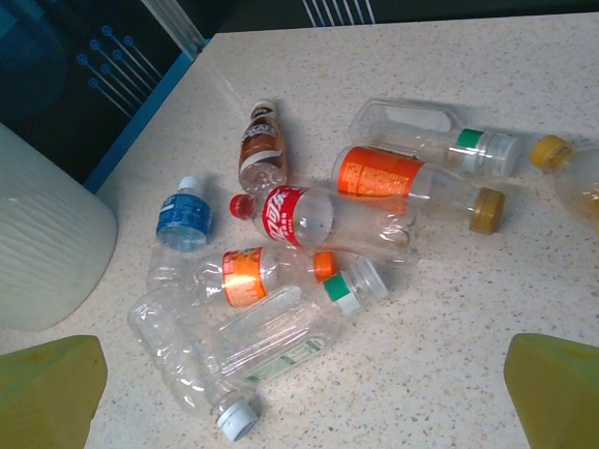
Operator: After rotating the photo 90 degrees counterclockwise, is the yellow-capped bottle at 586,175 lower or higher than the brown-labelled bottle at 260,144?
1) higher 2) lower
Robot: 1)
Operator: If a sonar at the camera pinged, whose echo would come back first, the yellow-capped bottle at 586,175 or the brown-labelled bottle at 260,144?
1) the yellow-capped bottle 2) the brown-labelled bottle
Robot: 1)
Operator: Suppose the brown-labelled bottle at 260,144 and the yellow-capped bottle at 586,175 trade spots. Would the brown-labelled bottle at 260,144 then be the one farther right in the image?
1) yes 2) no
Robot: 1)
